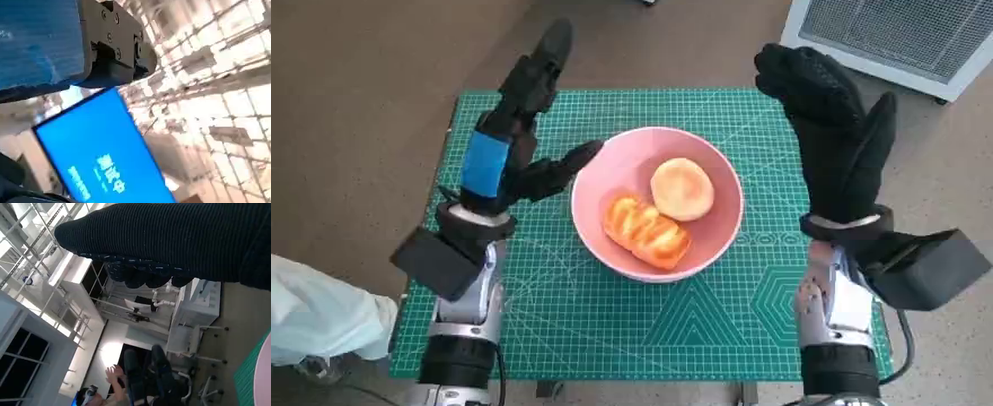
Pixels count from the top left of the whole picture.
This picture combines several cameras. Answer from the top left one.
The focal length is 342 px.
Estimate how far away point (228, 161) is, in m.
5.27
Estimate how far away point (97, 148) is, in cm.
120.3
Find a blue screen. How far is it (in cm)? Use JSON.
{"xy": [110, 171], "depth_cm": 121.0}
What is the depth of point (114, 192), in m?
1.21
